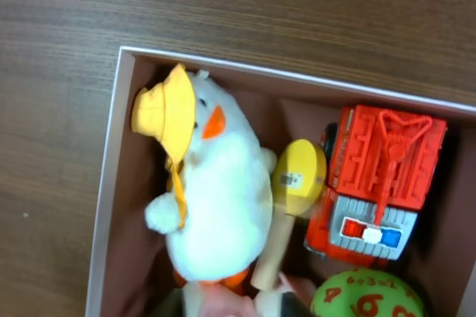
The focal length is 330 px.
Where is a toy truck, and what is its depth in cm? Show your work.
Pixel: (389, 139)
Edge pixels: (328, 172), (424, 199)
Span in pixels = √((424 − 328)² + (199 − 172)²) = 100 px
Actual span ≈ 5.0 cm
Depth = focal length × actual span / span in pixels = 330 × 5.0 / 100 = 16.5 cm
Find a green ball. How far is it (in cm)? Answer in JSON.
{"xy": [366, 306], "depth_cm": 16.7}
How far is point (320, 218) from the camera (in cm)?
20.0
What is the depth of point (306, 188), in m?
0.202
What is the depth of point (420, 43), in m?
0.220
